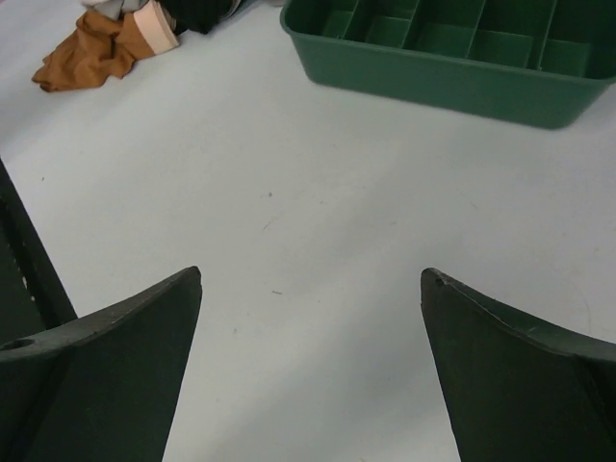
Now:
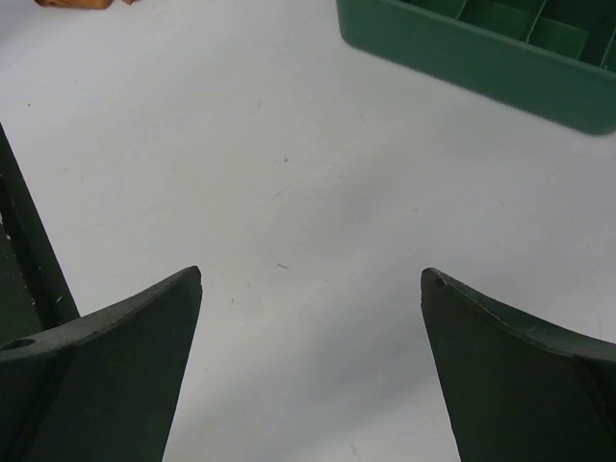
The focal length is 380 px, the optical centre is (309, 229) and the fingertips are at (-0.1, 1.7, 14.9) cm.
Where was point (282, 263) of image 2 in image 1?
[276, 289]
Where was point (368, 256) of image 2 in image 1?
[356, 273]
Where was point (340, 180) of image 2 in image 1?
[321, 206]
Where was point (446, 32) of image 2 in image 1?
[392, 60]
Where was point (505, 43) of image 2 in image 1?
[447, 62]
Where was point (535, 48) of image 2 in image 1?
[474, 62]
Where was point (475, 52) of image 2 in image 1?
[423, 73]
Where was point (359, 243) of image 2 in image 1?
[346, 263]
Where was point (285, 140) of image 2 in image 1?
[268, 176]
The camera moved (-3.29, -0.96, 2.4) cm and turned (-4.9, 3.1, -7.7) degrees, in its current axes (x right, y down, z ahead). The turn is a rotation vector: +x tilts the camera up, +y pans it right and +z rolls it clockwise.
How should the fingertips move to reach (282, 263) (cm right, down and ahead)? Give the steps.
Same point in image 1: (276, 289)
Lens distortion: small
Corrected for the turn = (276, 289) rotated by (4.9, -3.1, 7.7) degrees = (250, 250)
Parallax in x = 250 − 282 = -32 px
Pixels from centre = 250 − 309 = -59 px
Depth = (focal length × move right − pixels from centre × move ahead) / parallax = (380 × (-3.29) − (-59) × 2.4) / (-32) = (-1250.2 − (-141.6)) / (-32) = -1108.6 / (-32) = 34.6 cm
Right of the camera = (x − centre x) × depth / focal length = (282 − 309) × 34.6 / 380 = -2.5 cm
Down from the camera = (y − centre y) × depth / focal length = (263 − 229) × 34.6 / 380 = 3.1 cm
From the fingertips = (right, down, depth) − fingertips = (-2.5, 3.1, 34.6) − (-0.1, 1.7, 14.9) = (-2.4, 1.4, 19.7) cm
Would closing now pinch that exact spot? no
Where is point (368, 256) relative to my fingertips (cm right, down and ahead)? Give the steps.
Same point in image 1: (356, 273)
Lens distortion: small
Corrected for the turn = (356, 273) rotated by (4.9, -3.1, 7.7) degrees = (331, 245)
Parallax in x = 331 − 368 = -37 px
Pixels from centre = 331 − 309 = 22 px
Depth = (focal length × move right − pixels from centre × move ahead) / parallax = (380 × (-3.29) − 22 × 2.4) / (-37) = (-1250.2 − 52.8) / (-37) = -1303 / (-37) = 35.2 cm
Right of the camera = (x − centre x) × depth / focal length = (368 − 309) × 35.2 / 380 = 5.5 cm
Down from the camera = (y − centre y) × depth / focal length = (256 − 229) × 35.2 / 380 = 2.5 cm
From the fingertips = (right, down, depth) − fingertips = (5.5, 2.5, 35.2) − (-0.1, 1.7, 14.9) = (5.6, 0.8, 20.3) cm
Would closing now pinch that exact spot? no
